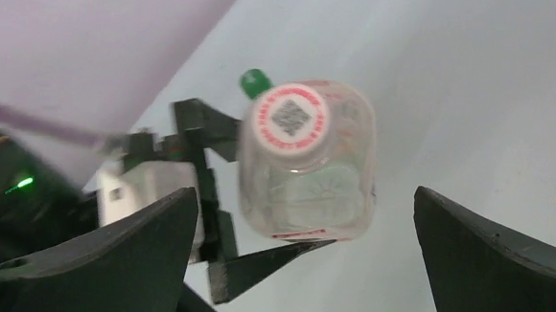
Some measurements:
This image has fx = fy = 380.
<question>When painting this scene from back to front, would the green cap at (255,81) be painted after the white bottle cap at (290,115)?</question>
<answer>no</answer>
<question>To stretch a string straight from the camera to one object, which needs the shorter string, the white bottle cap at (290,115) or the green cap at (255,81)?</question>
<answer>the white bottle cap</answer>
